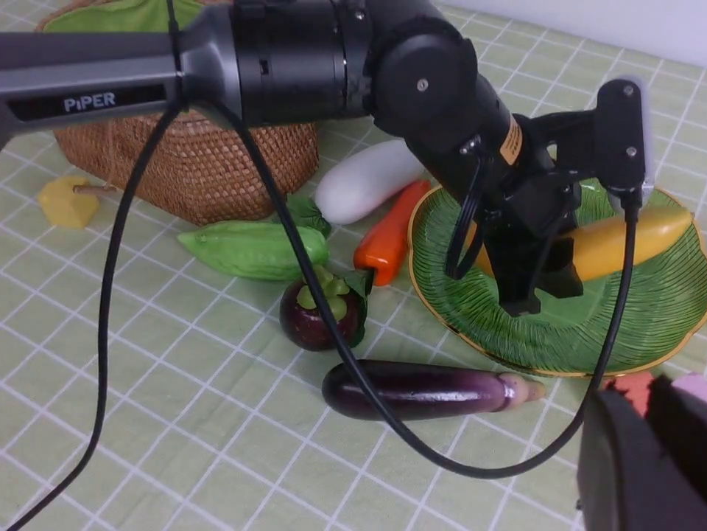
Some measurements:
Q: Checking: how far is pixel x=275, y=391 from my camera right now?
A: approx. 521 millimeters
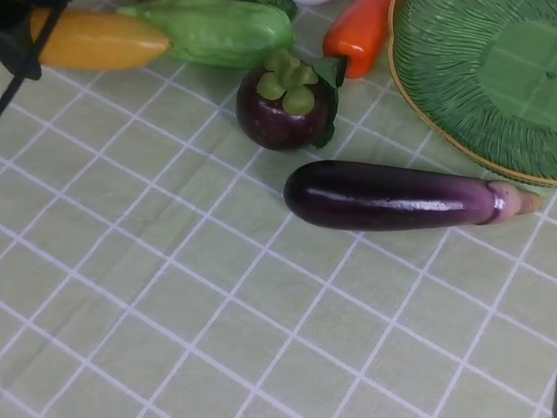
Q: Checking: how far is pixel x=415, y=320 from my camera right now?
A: approx. 461 millimeters
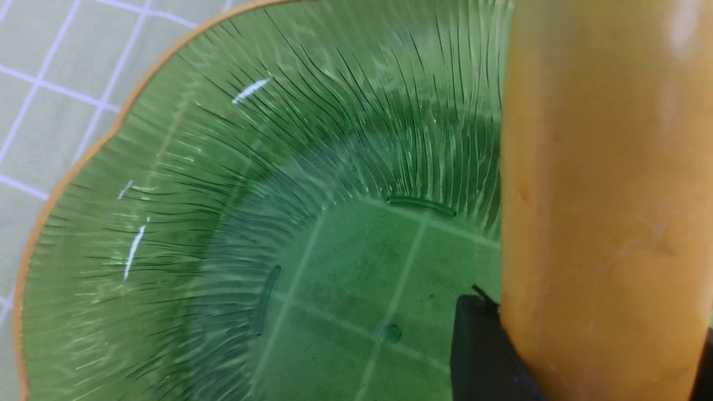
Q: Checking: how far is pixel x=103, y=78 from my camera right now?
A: approx. 256 millimeters
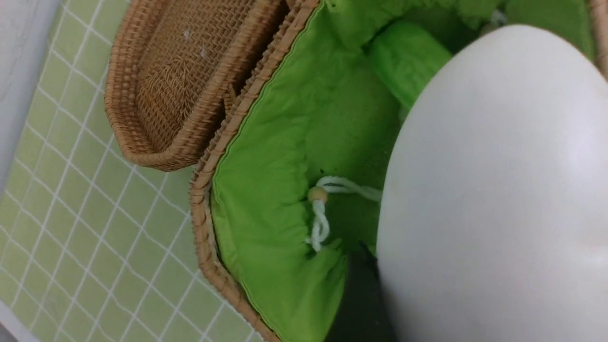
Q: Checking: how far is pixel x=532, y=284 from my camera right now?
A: approx. 77 millimeters
